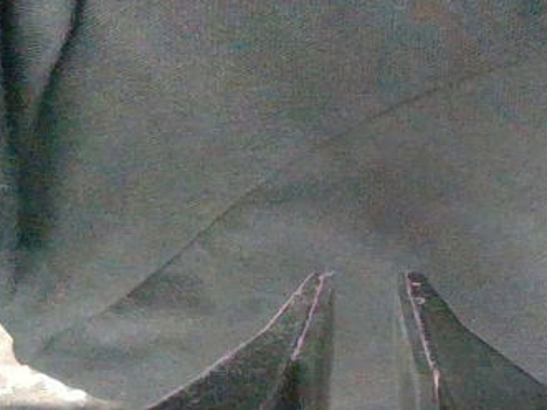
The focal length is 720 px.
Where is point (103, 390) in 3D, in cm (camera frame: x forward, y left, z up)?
(24.4, 5.4, -6.0)

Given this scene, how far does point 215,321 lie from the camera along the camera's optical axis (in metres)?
0.207

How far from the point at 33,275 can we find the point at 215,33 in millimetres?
99

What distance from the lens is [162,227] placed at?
0.194 metres

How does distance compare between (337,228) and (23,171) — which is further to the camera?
(23,171)

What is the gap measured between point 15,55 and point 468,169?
0.102m

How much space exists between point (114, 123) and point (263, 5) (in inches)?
2.05

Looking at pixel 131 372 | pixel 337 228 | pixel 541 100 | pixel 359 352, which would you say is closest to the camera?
pixel 541 100

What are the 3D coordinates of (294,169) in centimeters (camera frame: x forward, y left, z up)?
(17.1, -0.6, 0.8)

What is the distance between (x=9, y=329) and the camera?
0.238 metres

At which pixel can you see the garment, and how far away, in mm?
(531,86), 139 mm

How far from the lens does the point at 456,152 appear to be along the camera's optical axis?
153 millimetres

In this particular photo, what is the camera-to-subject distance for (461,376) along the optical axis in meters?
0.086

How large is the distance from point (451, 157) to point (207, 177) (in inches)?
2.41

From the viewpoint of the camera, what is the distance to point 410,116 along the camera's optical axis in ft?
0.501

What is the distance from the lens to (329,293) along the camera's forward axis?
0.430ft

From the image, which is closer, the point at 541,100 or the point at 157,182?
the point at 541,100

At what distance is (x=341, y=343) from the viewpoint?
196 mm
